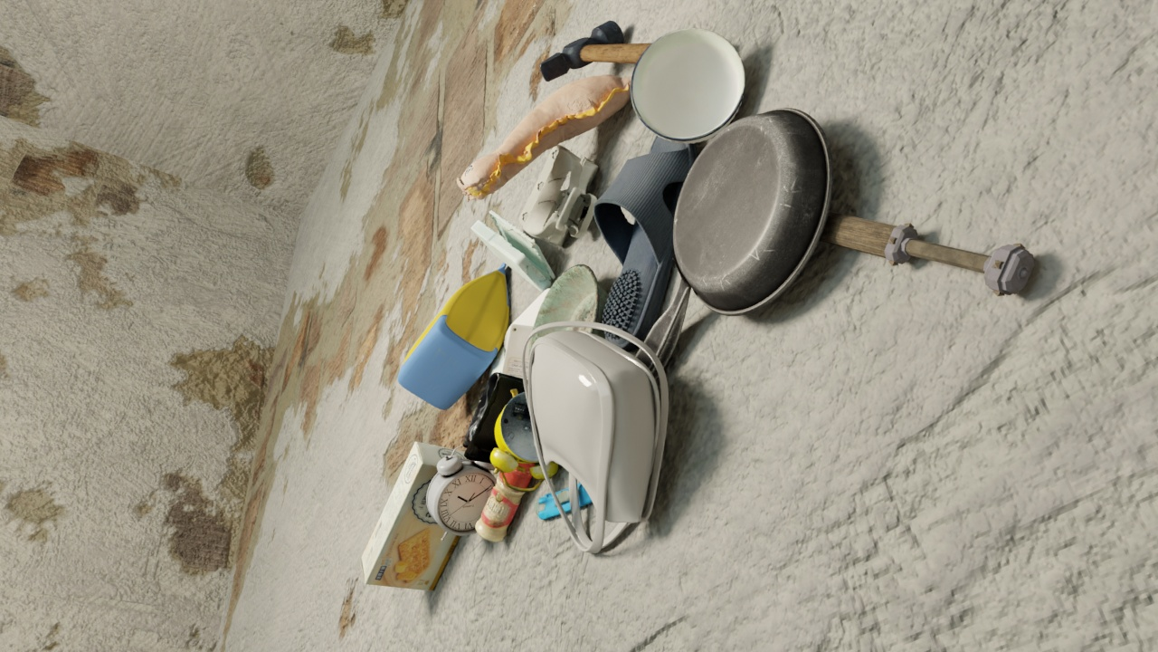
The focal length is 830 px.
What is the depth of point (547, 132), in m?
1.034
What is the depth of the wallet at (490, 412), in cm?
102.7
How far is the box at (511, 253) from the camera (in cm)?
119.6
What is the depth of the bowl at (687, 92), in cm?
87.6
